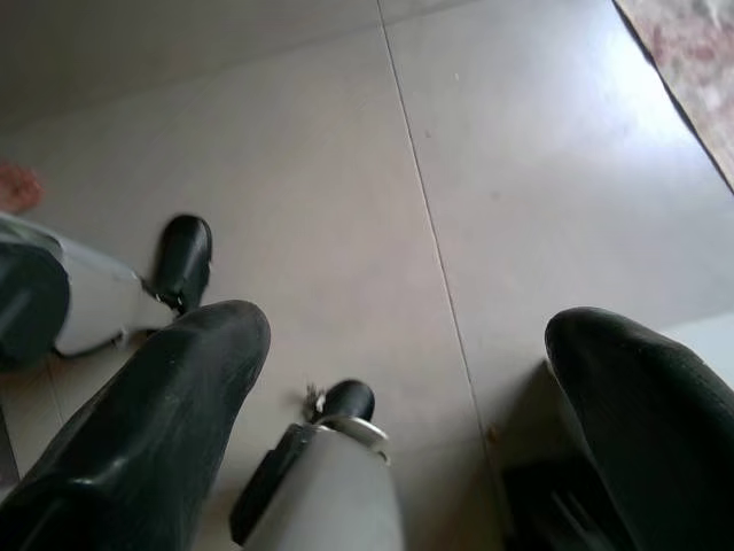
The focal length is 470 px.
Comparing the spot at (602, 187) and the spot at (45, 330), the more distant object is the spot at (602, 187).
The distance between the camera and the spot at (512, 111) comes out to 62.0 centimeters.
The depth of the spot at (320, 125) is 62.3 centimeters.
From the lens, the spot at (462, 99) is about 61.9 centimeters away.
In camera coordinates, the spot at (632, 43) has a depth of 61.8 centimeters.
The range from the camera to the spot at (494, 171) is 62.1 centimeters.
